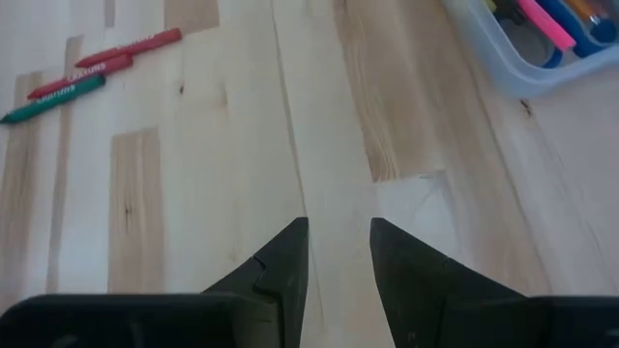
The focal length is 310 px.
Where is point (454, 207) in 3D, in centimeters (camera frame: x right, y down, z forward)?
(8.4, 1.8, 18.2)

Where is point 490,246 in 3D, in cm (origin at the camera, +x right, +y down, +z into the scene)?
(10.1, 3.9, 17.4)

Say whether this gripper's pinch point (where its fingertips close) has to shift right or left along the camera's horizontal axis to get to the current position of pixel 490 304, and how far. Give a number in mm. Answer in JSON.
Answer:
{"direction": "right", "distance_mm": 17}

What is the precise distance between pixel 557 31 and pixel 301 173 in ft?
0.549

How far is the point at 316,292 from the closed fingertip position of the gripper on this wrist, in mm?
86

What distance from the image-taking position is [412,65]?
0.211 m

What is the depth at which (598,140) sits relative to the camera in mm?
181

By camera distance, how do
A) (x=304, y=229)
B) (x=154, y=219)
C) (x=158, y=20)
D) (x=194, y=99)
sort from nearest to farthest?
(x=304, y=229)
(x=154, y=219)
(x=194, y=99)
(x=158, y=20)

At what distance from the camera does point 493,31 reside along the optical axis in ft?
0.560

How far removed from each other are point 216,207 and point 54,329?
0.558ft

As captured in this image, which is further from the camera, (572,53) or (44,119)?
(44,119)

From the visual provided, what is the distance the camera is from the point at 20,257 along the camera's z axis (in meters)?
0.212

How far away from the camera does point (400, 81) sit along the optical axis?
209mm

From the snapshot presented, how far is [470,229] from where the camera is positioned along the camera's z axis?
0.584 feet

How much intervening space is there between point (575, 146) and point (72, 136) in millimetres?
339

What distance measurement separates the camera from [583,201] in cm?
17.4

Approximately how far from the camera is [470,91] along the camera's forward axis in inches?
7.88

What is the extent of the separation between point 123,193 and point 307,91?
0.145 m

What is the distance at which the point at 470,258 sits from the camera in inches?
6.84

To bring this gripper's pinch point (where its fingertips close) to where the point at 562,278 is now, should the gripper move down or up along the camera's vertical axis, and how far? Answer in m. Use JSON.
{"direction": "down", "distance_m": 0.036}

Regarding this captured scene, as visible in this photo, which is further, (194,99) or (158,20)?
(158,20)

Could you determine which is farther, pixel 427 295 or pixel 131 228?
pixel 131 228

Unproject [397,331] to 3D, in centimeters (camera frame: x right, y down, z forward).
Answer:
(2.3, 4.0, 8.2)

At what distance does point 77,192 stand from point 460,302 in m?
0.252

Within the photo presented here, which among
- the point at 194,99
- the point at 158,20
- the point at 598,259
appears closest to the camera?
the point at 598,259

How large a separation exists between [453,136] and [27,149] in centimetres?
30.6

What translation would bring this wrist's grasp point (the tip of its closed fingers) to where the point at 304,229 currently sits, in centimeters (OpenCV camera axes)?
(-1.2, -0.3, -1.5)
